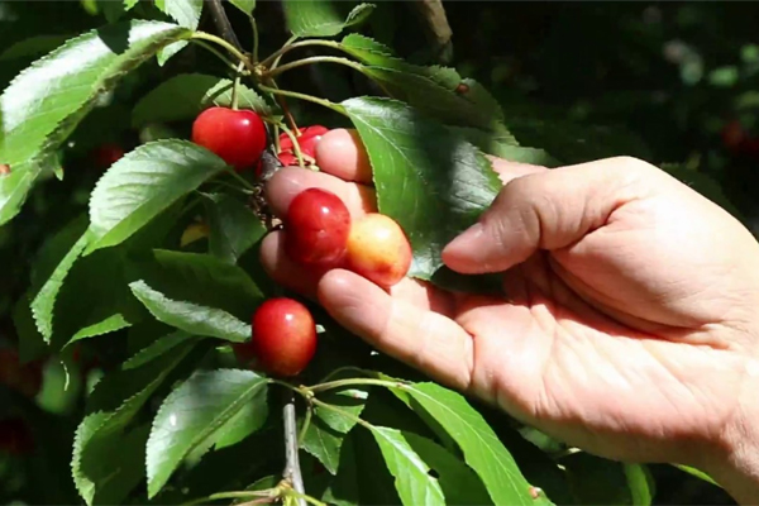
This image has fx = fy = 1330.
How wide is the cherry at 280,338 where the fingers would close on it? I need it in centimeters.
2.1 cm

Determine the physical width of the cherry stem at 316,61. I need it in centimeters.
0.2 cm

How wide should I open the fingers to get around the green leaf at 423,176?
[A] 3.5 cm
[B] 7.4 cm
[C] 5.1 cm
A

